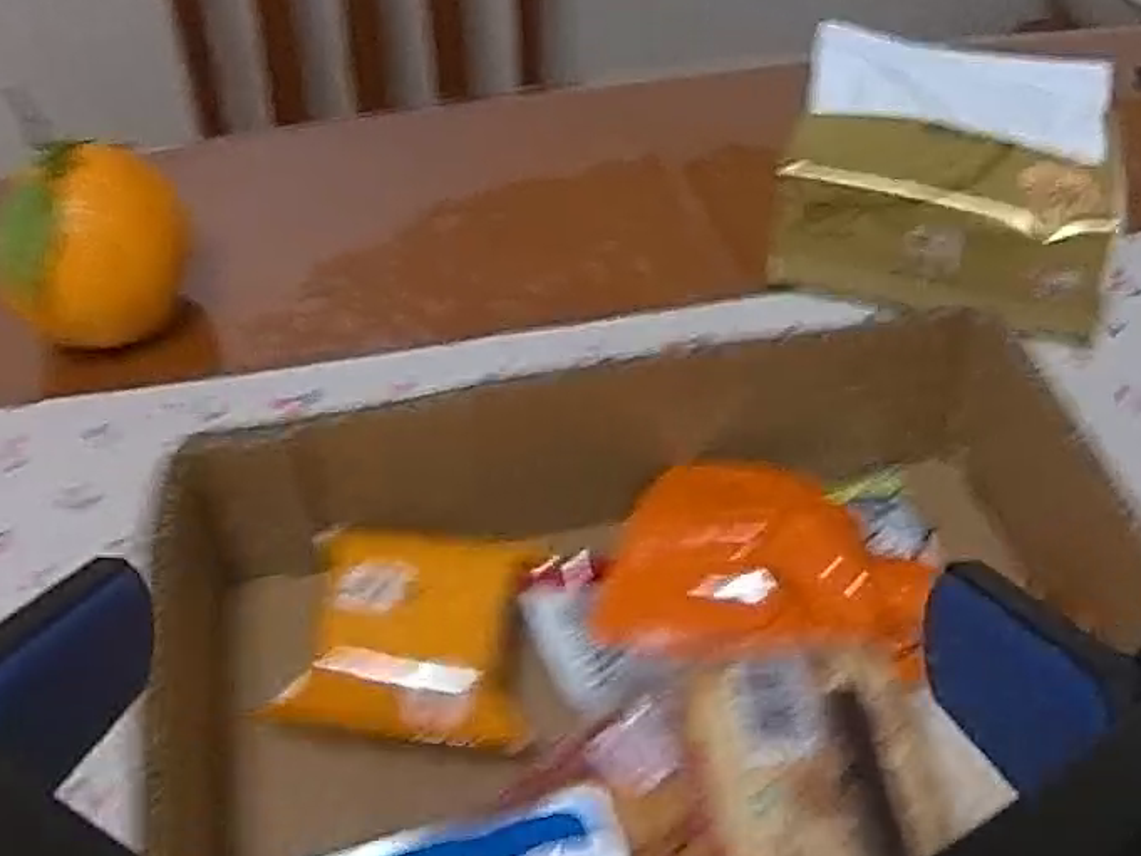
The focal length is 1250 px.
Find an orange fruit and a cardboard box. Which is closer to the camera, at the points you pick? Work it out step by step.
Orange fruit: at (92, 230), depth ≈ 44.2 cm
Cardboard box: at (557, 456), depth ≈ 36.6 cm
Depths: 36.6 < 44.2
Closer to the camera: cardboard box
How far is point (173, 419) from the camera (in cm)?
44.2
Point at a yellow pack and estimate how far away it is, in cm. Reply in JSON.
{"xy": [407, 654], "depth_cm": 31.1}
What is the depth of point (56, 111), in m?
1.250
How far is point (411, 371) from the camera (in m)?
0.460
